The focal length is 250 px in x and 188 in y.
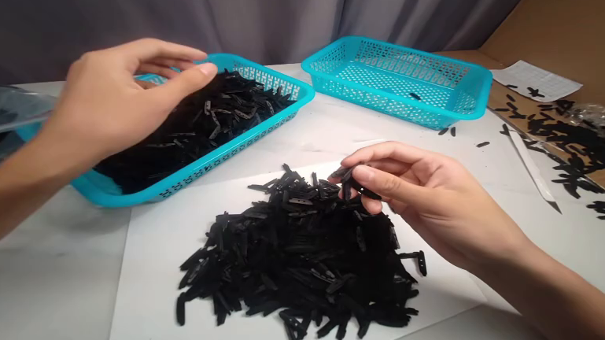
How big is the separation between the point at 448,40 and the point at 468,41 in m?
0.06

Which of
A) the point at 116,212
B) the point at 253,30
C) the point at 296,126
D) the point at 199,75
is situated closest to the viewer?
the point at 199,75

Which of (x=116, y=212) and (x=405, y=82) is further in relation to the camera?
(x=405, y=82)

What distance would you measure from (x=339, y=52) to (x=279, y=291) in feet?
1.54

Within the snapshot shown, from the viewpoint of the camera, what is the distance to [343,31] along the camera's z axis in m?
0.40

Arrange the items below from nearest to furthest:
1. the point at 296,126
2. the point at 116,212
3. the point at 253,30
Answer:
the point at 116,212, the point at 296,126, the point at 253,30

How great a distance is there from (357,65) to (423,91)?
0.15 metres

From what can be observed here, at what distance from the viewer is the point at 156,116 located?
0.16 m

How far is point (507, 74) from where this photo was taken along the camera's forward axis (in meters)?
0.46

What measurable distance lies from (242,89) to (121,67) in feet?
0.66

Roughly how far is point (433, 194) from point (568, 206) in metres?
0.28

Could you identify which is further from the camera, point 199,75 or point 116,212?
point 116,212

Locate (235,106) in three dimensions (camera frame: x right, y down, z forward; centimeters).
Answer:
(-8.4, -10.6, 29.7)

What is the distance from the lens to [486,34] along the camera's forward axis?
484mm

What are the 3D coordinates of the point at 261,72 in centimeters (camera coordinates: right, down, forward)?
(-6.3, -19.8, 35.0)

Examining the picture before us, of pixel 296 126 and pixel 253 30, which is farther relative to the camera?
pixel 253 30

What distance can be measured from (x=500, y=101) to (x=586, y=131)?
0.427 feet

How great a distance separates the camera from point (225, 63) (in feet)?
1.21

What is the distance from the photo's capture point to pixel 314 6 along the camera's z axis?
1.083 feet

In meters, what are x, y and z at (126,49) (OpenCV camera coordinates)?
(-0.120, -0.108, 0.154)

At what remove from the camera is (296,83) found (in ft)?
1.05

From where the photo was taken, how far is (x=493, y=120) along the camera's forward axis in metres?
0.38

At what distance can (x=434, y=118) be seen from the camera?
1.147 feet
